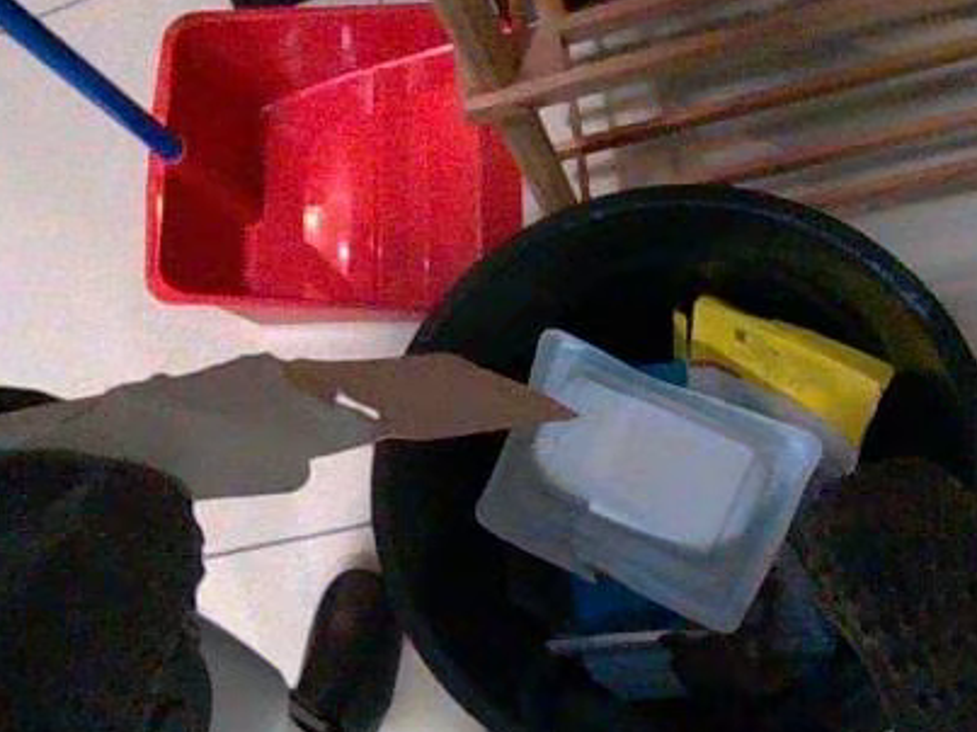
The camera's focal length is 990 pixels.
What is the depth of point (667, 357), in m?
0.571
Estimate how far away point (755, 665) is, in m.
0.527
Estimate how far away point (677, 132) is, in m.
0.670
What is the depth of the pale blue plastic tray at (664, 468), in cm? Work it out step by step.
Physical size ≈ 12.5 cm
Endpoints: (619, 582), (704, 371)
Apparent size = sqrt((704 - 619)^2 + (582 - 371)^2) = 227 px
Distance from the camera = focal length * physical size / apparent size = 990 * 12.5 / 227 = 54.5 cm
